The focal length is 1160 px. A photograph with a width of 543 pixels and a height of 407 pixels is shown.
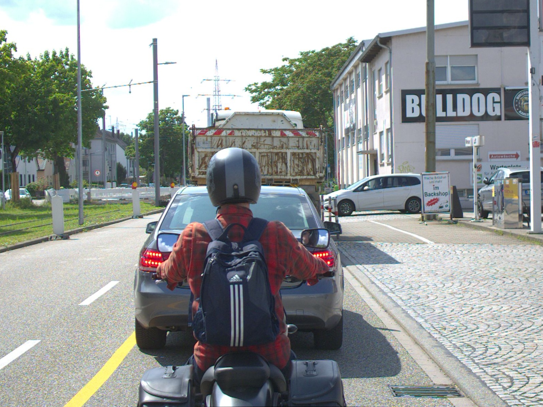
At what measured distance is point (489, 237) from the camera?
25.9m

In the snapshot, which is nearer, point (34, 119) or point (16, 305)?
point (16, 305)

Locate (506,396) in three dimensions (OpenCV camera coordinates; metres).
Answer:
(1.64, 1.34, 8.09)

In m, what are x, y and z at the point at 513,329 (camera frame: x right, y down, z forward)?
(2.36, 1.22, 11.31)

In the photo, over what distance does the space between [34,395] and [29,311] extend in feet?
18.8

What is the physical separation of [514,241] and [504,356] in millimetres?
14910

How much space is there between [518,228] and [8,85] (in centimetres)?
3860

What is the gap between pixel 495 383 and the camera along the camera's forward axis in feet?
28.2

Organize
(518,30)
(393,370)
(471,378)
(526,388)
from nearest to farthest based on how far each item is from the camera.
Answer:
(526,388) < (471,378) < (393,370) < (518,30)

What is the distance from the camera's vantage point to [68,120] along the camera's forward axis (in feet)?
246

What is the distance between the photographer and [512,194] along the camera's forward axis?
3420 cm

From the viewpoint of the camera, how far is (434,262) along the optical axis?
2025 cm

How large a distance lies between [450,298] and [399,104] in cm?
3762

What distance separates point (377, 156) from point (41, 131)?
22988 mm

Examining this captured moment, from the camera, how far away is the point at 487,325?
11.8 m

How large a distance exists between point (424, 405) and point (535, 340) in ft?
9.44

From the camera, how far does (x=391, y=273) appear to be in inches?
724

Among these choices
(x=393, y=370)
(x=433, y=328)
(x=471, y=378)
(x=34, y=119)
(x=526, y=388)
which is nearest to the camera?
(x=526, y=388)

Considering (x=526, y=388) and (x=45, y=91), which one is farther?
(x=45, y=91)

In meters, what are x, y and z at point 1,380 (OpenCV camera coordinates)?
(-2.06, 1.34, 8.89)

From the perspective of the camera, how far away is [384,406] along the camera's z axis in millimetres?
7985

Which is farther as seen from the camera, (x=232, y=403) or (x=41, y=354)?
(x=41, y=354)

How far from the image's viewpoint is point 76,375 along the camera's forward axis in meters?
9.15
